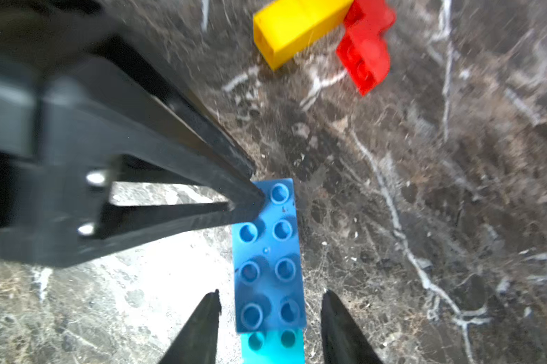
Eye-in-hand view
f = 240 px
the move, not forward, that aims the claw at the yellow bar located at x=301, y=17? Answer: Right 2.6cm and up 10.4cm.
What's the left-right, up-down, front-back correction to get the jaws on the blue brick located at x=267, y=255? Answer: Left 0.0cm, up 0.7cm and forward 1.8cm.
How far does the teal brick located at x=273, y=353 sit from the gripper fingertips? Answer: About 2.4cm.
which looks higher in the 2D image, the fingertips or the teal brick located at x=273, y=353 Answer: The fingertips.
